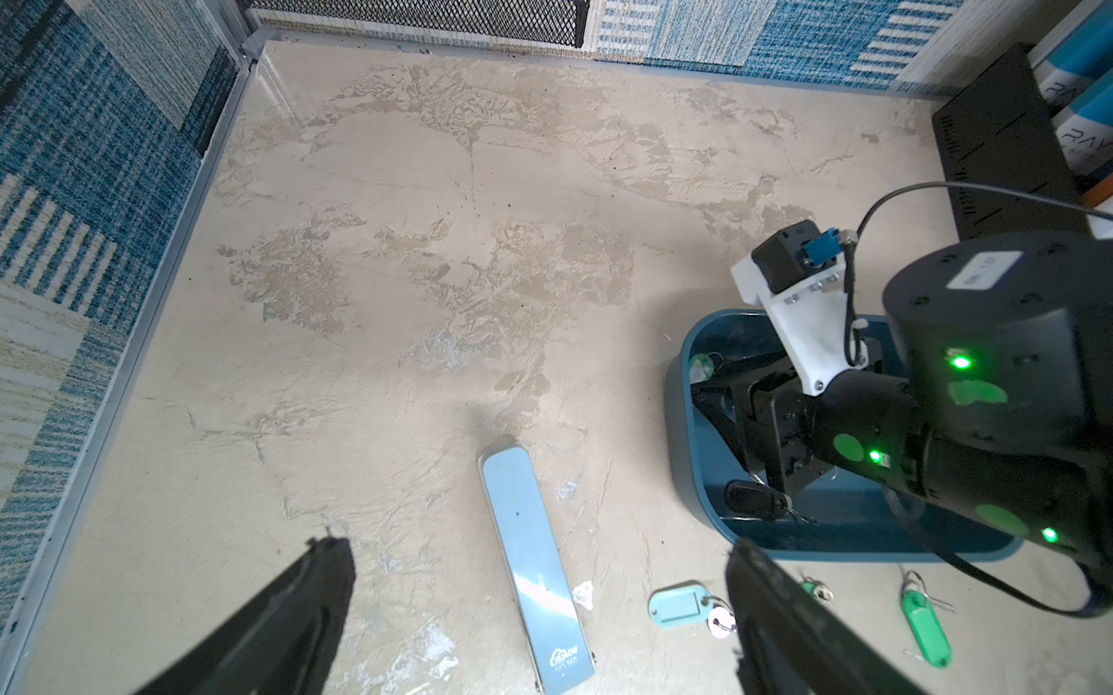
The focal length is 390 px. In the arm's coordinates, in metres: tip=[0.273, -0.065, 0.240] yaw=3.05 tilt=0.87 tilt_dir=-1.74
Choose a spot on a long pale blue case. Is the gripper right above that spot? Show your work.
Long pale blue case: pixel (562, 657)
Going straight down, the gripper lands at: (516, 530)
Gap right in the image: about 0.030 m
Gap up in the image: about -0.066 m
Image right, in the arm's axes = (cos(yaw), sin(yaw)) = (cos(3.05), sin(3.05)) = (-0.996, 0.091)
Image up, in the arm's axes = (-sin(yaw), cos(yaw)) = (-0.091, -0.996)
Move = gap right * image right + gap up * image up = 0.030 * (-0.996, 0.091) + (-0.066) * (-0.091, -0.996) = (-0.024, 0.068) m
Target = tip + move = (0.273, -0.065) + (-0.024, 0.068) = (0.249, 0.003) m
Distance to move = sqrt((-0.024)^2 + 0.068^2) = 0.072 m
Lined up (within 0.02 m)? 0.072 >= 0.02, so no
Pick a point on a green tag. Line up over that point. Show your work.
Green tag: pixel (917, 606)
Going straight down, the gripper lands at: (516, 530)
Gap right in the image: about 0.315 m
Gap up in the image: about -0.054 m
Image right, in the arm's axes = (cos(yaw), sin(yaw)) = (cos(3.05), sin(3.05)) = (-0.996, 0.091)
Image up, in the arm's axes = (-sin(yaw), cos(yaw)) = (-0.091, -0.996)
Move = gap right * image right + gap up * image up = 0.315 * (-0.996, 0.091) + (-0.054) * (-0.091, -0.996) = (-0.309, 0.082) m
Target = tip + move = (0.273, -0.065) + (-0.309, 0.082) = (-0.036, 0.017) m
Distance to move = sqrt((-0.309)^2 + 0.082^2) = 0.320 m
Lined up to begin with (within 0.02 m)? 0.320 >= 0.02, so no
